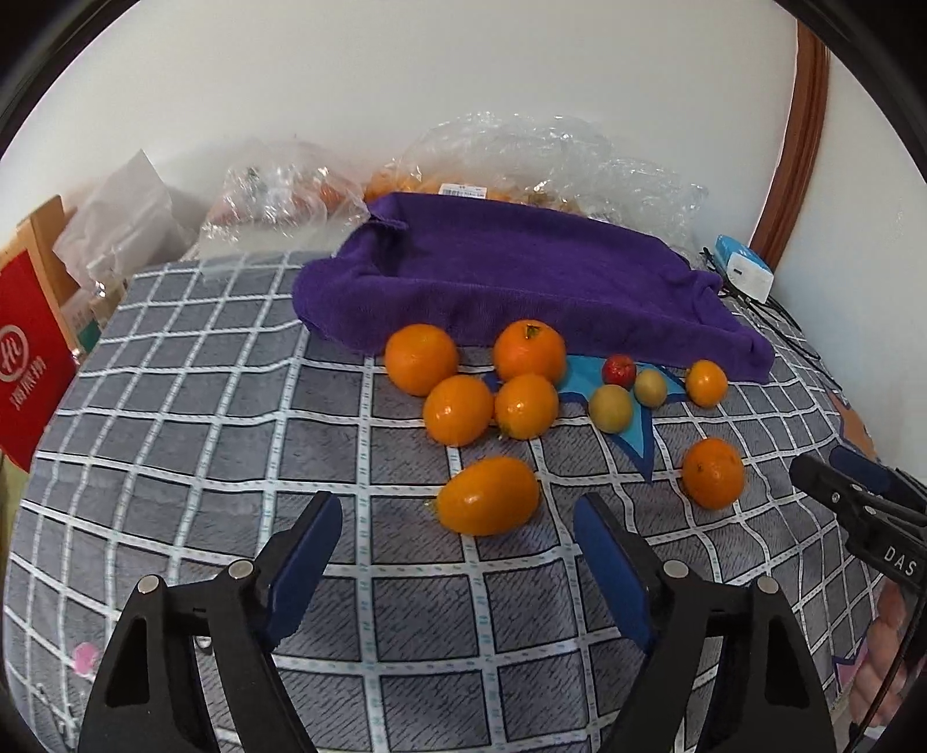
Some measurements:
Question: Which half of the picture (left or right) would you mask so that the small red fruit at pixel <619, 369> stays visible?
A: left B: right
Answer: A

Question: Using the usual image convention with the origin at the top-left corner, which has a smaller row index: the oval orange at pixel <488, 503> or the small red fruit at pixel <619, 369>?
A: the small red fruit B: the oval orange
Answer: A

